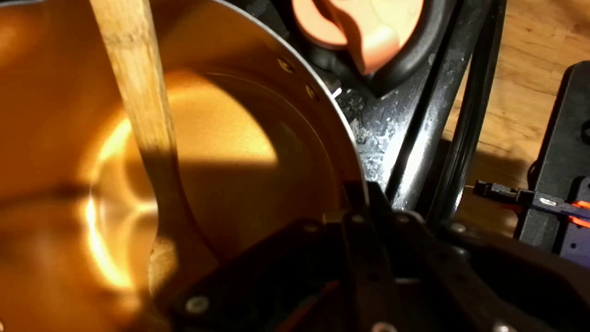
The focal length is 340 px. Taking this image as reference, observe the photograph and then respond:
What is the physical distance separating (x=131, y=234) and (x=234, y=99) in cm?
10.9

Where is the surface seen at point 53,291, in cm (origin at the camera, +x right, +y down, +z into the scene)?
(-13.8, 7.1, 19.2)

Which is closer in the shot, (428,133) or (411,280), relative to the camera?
(411,280)

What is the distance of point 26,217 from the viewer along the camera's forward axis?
192mm

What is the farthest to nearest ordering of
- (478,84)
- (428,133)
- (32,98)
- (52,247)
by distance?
(478,84) > (428,133) > (52,247) > (32,98)

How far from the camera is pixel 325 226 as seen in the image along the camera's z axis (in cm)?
12.9

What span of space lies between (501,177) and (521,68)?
1.284ft

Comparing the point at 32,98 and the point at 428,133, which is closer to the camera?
the point at 32,98

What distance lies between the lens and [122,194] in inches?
8.57

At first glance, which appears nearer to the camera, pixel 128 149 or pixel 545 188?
pixel 128 149

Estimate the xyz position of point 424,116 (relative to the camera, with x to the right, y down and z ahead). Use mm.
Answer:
(114, -44, 304)

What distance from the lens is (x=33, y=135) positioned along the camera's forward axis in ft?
0.61

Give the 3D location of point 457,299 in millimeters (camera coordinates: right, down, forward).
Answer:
(37, 31, 79)

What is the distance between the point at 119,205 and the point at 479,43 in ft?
1.25

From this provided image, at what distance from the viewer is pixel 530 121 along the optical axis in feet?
3.88

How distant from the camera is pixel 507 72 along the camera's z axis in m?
1.19

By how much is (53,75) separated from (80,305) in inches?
5.11

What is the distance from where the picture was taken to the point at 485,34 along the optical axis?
1.201 feet

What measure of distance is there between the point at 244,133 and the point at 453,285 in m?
0.14

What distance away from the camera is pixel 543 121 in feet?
3.88

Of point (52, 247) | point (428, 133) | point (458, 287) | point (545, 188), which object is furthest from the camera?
point (545, 188)

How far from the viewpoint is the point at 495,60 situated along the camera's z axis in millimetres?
372

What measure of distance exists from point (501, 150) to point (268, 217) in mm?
1222
